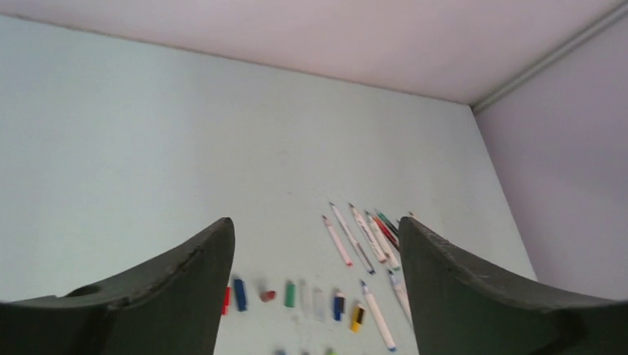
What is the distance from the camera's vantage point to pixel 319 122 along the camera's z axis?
646mm

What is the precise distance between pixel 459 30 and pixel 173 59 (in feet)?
1.704

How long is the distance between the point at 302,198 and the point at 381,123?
0.270 meters

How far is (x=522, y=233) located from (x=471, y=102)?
36.2cm

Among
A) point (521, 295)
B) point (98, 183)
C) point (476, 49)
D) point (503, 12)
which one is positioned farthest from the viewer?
point (476, 49)

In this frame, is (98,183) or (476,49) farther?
(476,49)

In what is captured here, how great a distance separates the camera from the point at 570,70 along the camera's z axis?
75.7 cm

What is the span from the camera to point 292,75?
0.662 meters

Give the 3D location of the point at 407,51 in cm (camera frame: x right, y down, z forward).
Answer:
(18.6, -24.8, 68.4)

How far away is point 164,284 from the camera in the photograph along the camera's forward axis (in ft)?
0.268

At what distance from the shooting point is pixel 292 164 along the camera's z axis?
1.899 ft

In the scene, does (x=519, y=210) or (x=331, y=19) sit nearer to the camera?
(x=331, y=19)

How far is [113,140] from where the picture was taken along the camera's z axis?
0.463m

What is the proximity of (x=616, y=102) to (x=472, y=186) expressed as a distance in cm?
32.0

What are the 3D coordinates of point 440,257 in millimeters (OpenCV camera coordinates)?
(36, 23, 97)

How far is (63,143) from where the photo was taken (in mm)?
434

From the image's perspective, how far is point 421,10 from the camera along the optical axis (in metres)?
0.593

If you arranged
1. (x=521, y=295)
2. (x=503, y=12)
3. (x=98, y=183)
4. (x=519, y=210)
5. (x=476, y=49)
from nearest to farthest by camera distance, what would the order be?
(x=521, y=295), (x=98, y=183), (x=503, y=12), (x=476, y=49), (x=519, y=210)

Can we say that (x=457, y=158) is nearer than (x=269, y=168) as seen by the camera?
No

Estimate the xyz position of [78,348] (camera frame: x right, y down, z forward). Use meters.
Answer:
(-0.038, 0.028, 0.057)

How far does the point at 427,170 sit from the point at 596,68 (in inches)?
16.36

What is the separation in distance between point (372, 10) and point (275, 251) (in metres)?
0.415

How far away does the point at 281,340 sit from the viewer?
0.457 m
